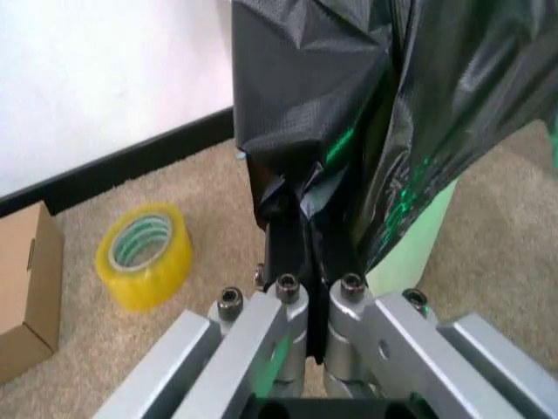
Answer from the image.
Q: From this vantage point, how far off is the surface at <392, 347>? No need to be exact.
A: 0.07 meters
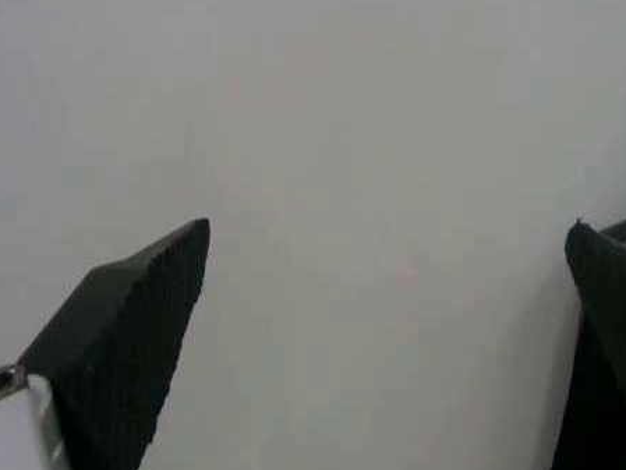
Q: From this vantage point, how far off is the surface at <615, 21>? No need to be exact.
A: 0.35 meters
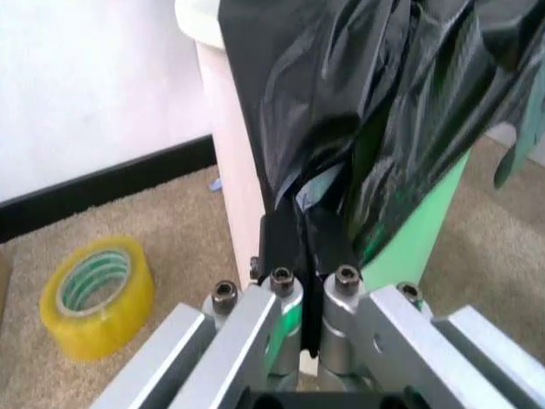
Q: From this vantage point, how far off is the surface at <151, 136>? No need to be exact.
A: 0.51 meters
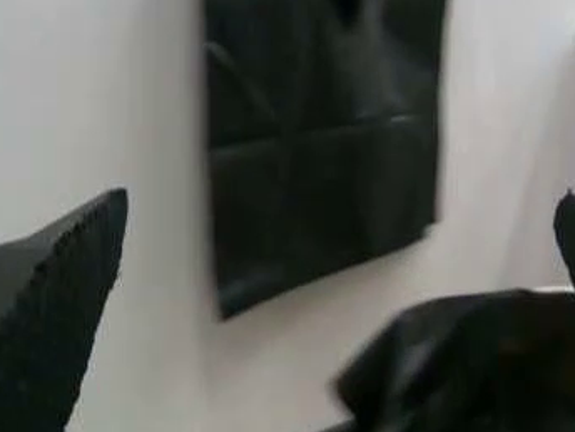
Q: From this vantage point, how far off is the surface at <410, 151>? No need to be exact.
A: 0.60 meters
